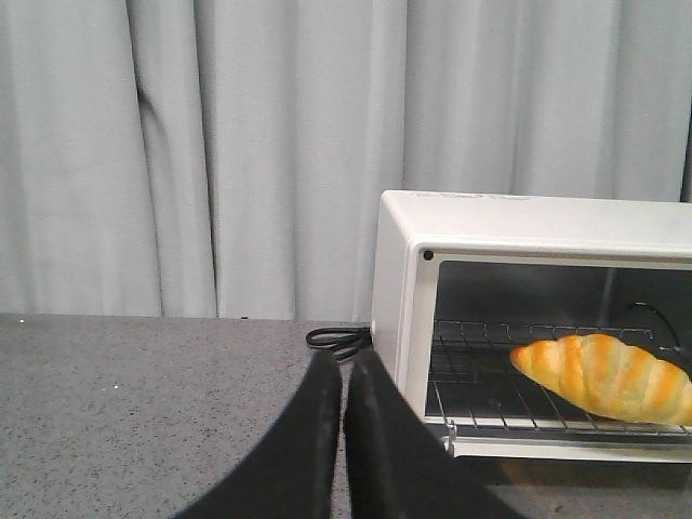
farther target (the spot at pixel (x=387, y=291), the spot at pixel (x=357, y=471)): The spot at pixel (x=387, y=291).
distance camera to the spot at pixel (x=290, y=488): 6.5 centimeters.
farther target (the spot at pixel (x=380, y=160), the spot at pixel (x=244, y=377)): The spot at pixel (x=380, y=160).
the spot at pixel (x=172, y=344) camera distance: 65.2 centimeters.
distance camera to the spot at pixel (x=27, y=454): 45.3 centimeters.
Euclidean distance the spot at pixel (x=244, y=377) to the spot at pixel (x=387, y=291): 20.1 centimeters.
